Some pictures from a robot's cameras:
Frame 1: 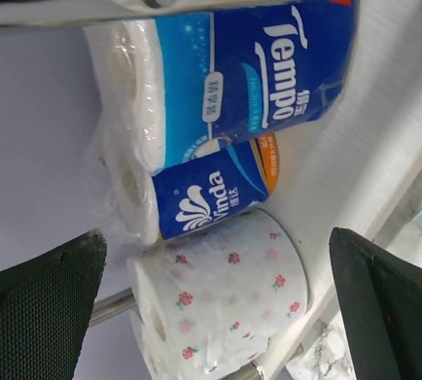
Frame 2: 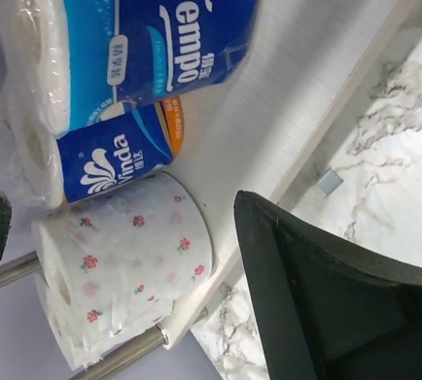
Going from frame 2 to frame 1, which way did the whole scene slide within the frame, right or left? right
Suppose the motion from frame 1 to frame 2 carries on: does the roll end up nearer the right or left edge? left
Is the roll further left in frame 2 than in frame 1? yes
